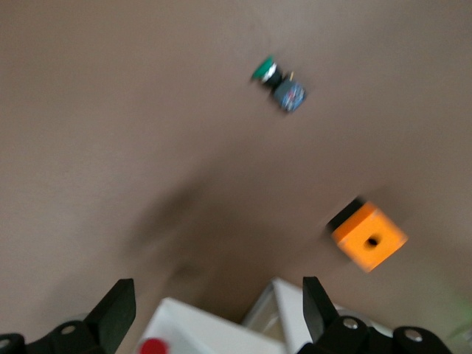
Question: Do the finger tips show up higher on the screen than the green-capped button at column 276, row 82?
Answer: No.

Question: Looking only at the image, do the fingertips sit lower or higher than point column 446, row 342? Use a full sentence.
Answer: In the image, the fingertips appear higher than point column 446, row 342.

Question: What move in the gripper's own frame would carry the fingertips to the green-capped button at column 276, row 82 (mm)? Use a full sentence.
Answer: Measured from the fingertips in the gripper frame, the green-capped button at column 276, row 82 lies 69 millimetres right, 167 millimetres up and 262 millimetres forward.

